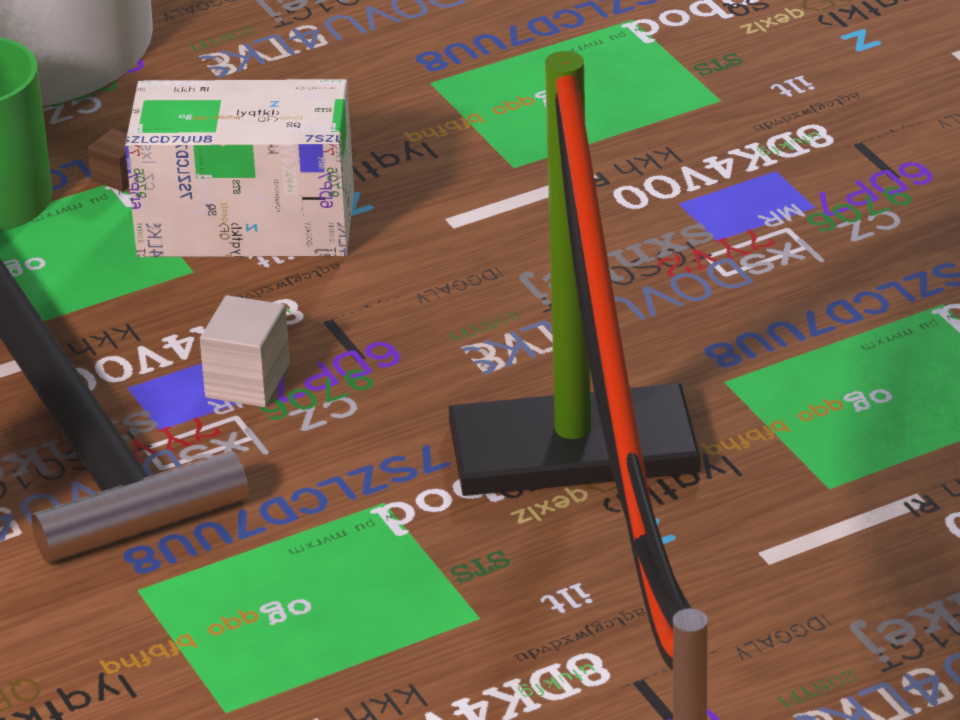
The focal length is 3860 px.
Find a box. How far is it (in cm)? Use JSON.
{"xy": [240, 168], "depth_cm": 215.4}
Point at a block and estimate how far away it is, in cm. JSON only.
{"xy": [109, 160], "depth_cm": 223.9}
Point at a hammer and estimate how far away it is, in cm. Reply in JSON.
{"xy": [103, 451], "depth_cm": 201.1}
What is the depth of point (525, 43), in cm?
236.3
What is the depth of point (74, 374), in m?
2.068
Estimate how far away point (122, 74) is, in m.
2.348
